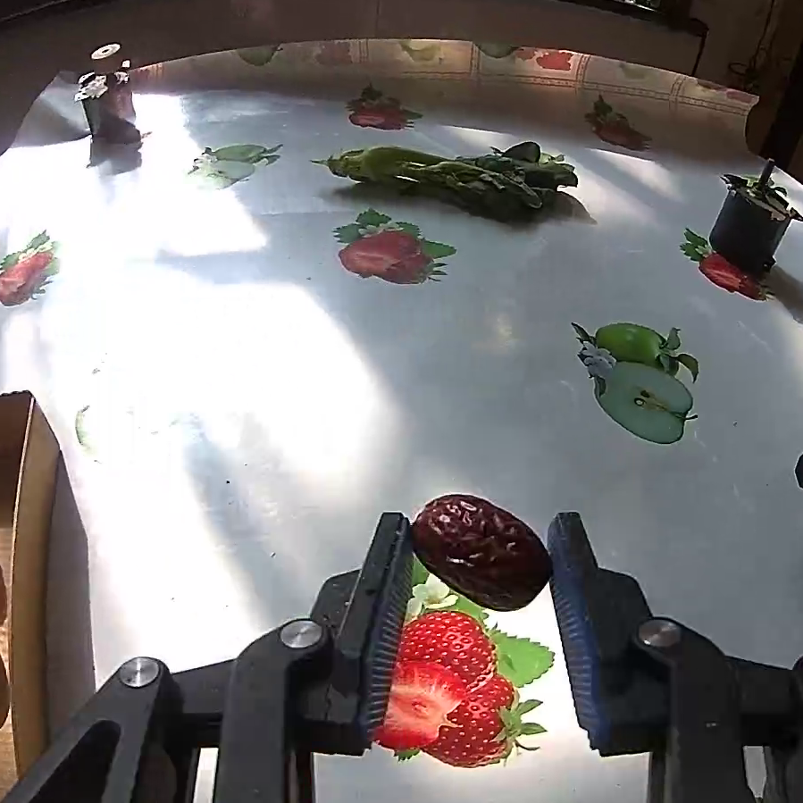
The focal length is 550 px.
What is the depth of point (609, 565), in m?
0.215
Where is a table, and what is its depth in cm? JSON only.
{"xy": [270, 356], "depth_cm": 26.2}
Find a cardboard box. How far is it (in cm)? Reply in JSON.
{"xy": [28, 464], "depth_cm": 16.0}
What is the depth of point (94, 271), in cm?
28.8
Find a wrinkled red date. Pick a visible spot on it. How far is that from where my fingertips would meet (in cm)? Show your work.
Where the fingertips would meet: pixel (479, 528), depth ≈ 13.1 cm
Wrinkled red date: pixel (480, 550), depth ≈ 10.9 cm
Forward = object depth - fingertip depth = 10.9 - 13.1 = -2.2 cm
Right of the fingertips ≈ 0.0 cm
Down from the fingertips ≈ -0.1 cm
Distance = sqrt(forward^2 + right^2 + down^2) = sqrt((-2.2)^2 + 0.0^2 + (-0.1)^2) = 2.2 cm
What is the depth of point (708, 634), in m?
0.197
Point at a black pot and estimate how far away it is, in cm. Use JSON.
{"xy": [749, 221], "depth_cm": 38.3}
